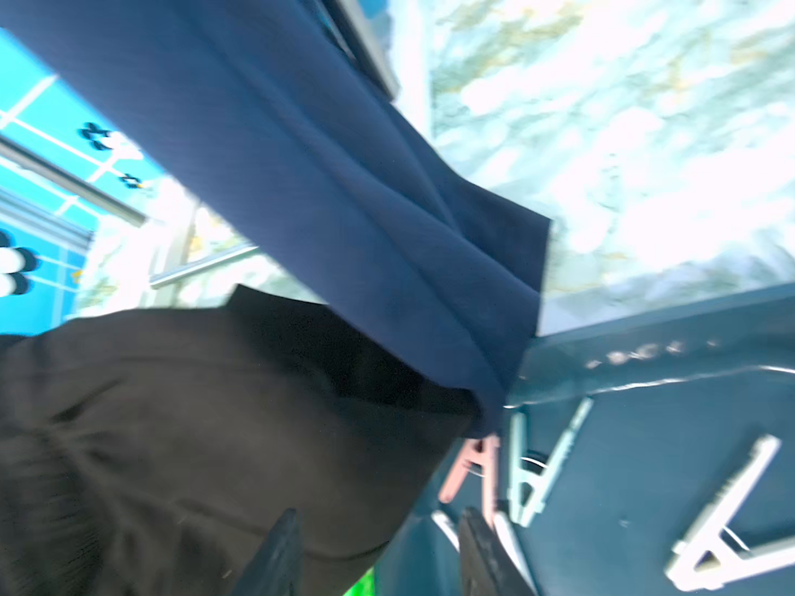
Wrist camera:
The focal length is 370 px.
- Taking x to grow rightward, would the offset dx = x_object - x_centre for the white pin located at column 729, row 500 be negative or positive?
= positive
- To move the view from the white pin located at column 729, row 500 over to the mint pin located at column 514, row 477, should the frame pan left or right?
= left
